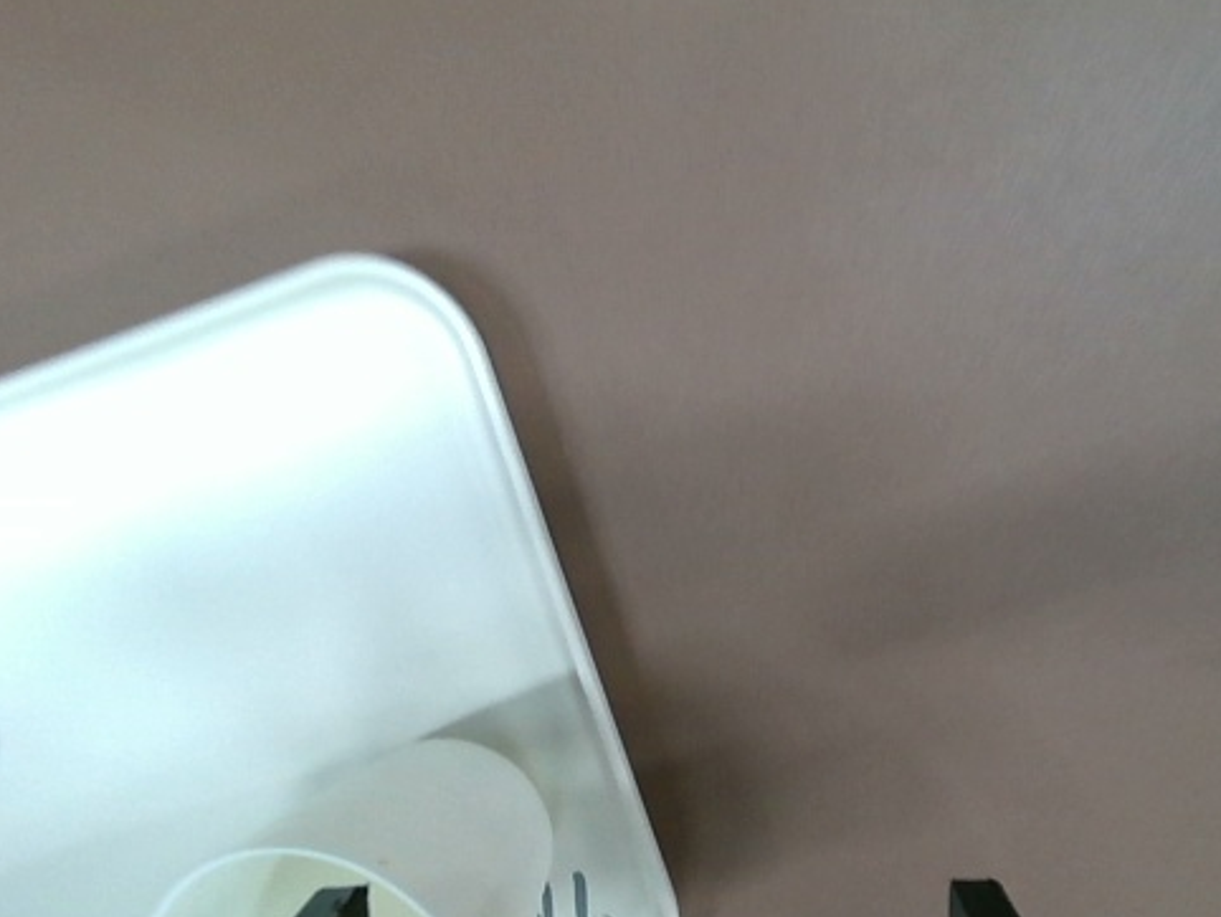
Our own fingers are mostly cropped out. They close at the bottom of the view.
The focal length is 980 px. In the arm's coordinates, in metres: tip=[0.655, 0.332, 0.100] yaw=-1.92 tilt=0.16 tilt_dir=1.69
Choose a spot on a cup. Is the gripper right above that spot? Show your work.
Cup: at (434, 822)
Where the gripper would land: (736, 691)
Error right in the picture ≈ -0.063 m
Error up in the picture ≈ -0.014 m
Picture right, in the arm's axes = (cos(yaw), sin(yaw)) = (cos(-1.92), sin(-1.92)) = (-0.342, -0.940)
Picture up, in the arm's axes = (-sin(yaw), cos(yaw)) = (0.940, -0.342)
Move = error right × picture right + error up × picture up = -0.063 × (-0.342, -0.940) + (-0.014) × (0.940, -0.342) = (0.008, 0.064) m
New position = tip + move = (0.655, 0.332) + (0.008, 0.064) = (0.663, 0.396) m
Length of the move = √(0.008² + 0.064²) = 0.064 m
Lined up (within 0.02 m)? 0.064 ≥ 0.02, so no
